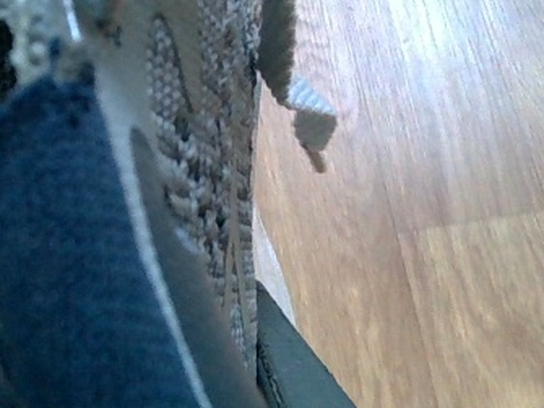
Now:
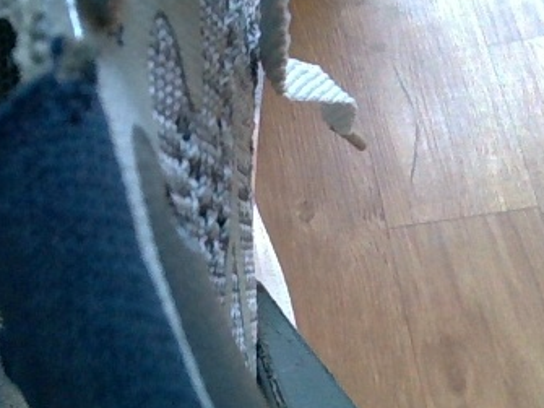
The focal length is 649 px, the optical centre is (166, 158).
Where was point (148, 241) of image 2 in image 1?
moved
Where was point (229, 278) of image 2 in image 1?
moved
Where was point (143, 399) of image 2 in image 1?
on the gripper
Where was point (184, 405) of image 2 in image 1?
on the gripper
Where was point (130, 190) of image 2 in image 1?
moved
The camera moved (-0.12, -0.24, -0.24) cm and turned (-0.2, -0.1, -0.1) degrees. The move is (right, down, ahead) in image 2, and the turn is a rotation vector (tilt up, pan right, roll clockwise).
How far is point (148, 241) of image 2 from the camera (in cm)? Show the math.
Match in image 1: it moved, so can't triangulate
Depth ≈ 5.9 cm
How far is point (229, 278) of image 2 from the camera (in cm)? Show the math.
Match in image 1: it moved, so can't triangulate
Depth ≈ 7.7 cm
